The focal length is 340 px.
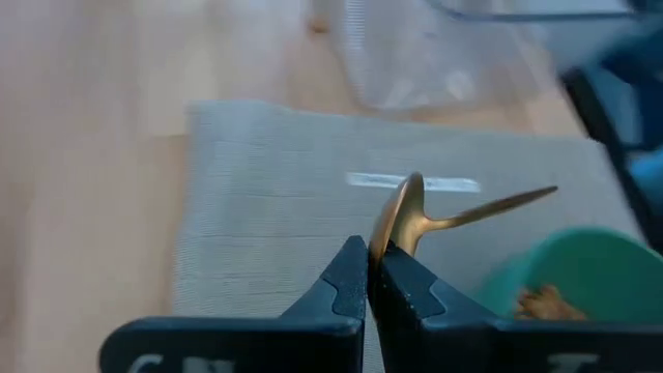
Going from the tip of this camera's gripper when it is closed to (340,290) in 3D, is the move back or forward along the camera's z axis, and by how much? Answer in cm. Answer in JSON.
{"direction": "back", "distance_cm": 4.2}

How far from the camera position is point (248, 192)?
197mm

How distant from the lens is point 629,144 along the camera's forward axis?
32.2 cm

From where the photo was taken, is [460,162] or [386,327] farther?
[460,162]

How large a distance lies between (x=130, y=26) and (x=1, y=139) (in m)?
0.099

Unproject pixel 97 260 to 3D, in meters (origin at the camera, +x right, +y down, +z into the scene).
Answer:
(-0.115, 0.034, 0.161)

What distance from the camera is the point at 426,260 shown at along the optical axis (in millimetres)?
216

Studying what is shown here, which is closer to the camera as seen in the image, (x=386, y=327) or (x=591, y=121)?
(x=386, y=327)

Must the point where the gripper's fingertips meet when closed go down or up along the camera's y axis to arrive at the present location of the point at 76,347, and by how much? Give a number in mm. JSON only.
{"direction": "down", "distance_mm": 51}

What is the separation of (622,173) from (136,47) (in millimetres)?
418

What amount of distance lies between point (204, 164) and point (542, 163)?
272mm

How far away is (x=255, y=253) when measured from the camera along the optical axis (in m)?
0.185

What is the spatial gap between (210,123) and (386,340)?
0.563 ft

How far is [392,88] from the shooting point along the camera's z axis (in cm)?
26.4

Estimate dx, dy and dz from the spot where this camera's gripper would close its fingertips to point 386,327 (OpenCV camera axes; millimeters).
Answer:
(3, 14, -29)

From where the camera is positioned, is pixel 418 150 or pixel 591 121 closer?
pixel 418 150

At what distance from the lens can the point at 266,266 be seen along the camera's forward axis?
18.4 centimetres

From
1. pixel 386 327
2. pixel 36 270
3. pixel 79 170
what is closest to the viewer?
pixel 386 327

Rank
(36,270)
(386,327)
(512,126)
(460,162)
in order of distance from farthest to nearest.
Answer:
(512,126)
(460,162)
(36,270)
(386,327)

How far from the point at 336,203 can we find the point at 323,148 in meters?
0.039

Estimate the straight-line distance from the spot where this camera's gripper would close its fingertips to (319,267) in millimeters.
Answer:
89

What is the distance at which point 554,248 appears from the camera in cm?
19.4

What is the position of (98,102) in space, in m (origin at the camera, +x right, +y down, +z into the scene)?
(-0.135, -0.051, 0.190)

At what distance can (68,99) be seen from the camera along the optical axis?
18.5cm

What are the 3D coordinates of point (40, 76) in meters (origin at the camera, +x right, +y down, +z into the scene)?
(-0.164, -0.064, 0.186)

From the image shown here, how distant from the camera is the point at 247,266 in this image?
181mm

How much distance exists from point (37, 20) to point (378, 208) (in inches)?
9.24
